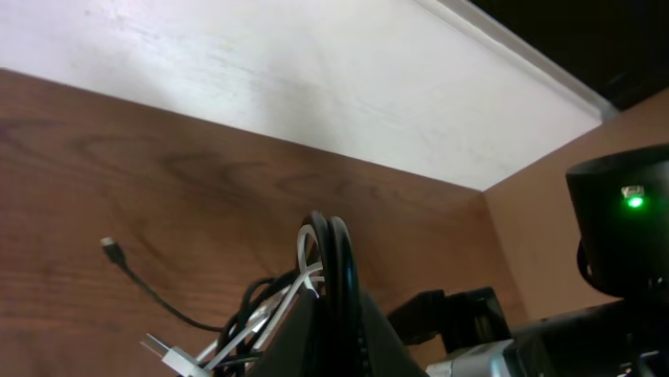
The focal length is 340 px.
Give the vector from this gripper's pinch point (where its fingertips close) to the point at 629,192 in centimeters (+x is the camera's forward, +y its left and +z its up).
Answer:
(4.8, -12.6, 3.2)

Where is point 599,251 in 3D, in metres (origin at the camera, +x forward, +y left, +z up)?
(0.158, -0.124, -0.030)

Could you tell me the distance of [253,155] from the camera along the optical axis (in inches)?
25.10

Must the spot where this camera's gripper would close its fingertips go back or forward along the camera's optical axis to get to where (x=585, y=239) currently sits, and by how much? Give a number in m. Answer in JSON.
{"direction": "forward", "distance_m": 0.070}

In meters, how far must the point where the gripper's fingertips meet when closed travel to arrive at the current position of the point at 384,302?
0.588

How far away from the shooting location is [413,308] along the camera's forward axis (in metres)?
0.168

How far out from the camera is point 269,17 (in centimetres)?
45.8

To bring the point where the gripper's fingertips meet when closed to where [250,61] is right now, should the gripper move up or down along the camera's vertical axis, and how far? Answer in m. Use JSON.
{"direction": "up", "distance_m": 0.228}

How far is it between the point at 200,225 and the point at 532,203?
2.778 feet

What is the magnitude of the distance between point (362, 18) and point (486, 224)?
72.9 centimetres

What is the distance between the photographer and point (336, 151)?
760 millimetres

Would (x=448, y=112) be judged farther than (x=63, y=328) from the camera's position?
Yes

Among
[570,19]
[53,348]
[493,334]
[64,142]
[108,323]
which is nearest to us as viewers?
[493,334]

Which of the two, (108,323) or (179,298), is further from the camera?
(179,298)

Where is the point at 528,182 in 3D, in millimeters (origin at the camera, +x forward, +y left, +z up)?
(941, -534, 17)

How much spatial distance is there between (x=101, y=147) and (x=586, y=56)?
0.900 metres

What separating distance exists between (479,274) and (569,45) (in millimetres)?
540

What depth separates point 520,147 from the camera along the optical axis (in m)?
0.853

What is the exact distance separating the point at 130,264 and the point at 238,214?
0.568 feet

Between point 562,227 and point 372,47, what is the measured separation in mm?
684

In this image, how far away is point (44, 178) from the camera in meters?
0.435

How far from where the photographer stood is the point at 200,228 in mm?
517

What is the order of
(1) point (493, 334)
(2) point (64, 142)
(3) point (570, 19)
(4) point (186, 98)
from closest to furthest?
1. (1) point (493, 334)
2. (2) point (64, 142)
3. (4) point (186, 98)
4. (3) point (570, 19)

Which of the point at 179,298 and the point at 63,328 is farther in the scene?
the point at 179,298

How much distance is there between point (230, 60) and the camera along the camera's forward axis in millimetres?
510

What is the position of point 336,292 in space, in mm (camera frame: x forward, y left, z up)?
(85, 0, -26)

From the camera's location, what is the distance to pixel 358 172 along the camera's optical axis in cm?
77.8
